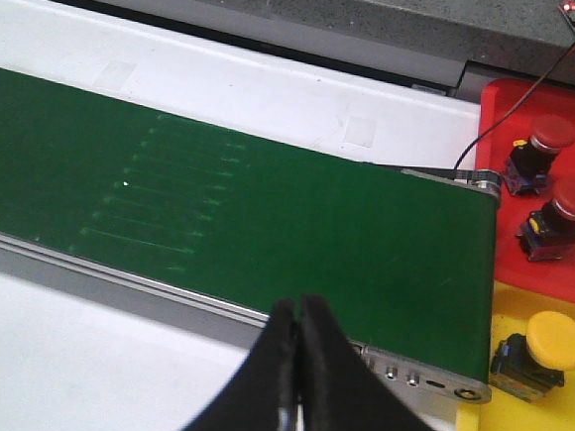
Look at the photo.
If the camera wanted to lean toward the yellow button located at <557, 340>, which way would it lean, right or left?
A: right
B: left
A: right
If I tell the robot to shift its gripper leftward in the camera frame, will that help it reach the yellow button located at <557, 340>?
A: no
B: yes
A: no
